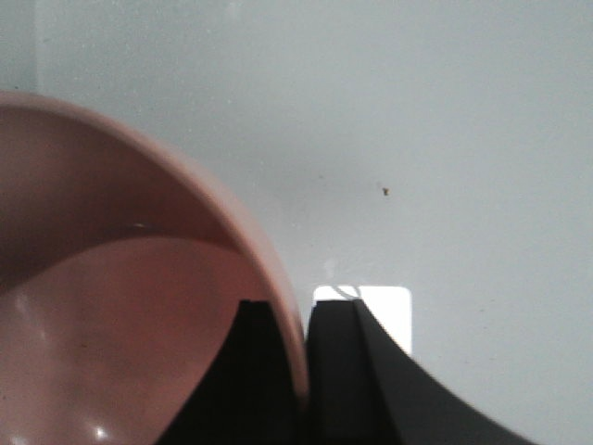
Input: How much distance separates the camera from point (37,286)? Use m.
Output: Close to 0.16 meters.
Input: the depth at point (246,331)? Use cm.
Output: 10 centimeters from the camera.
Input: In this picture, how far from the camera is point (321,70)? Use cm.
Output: About 23 centimeters from the camera.
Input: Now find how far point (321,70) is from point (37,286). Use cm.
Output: My estimate is 16 centimeters.
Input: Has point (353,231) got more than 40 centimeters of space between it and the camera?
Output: No.
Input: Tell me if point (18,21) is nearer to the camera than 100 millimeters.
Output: No.
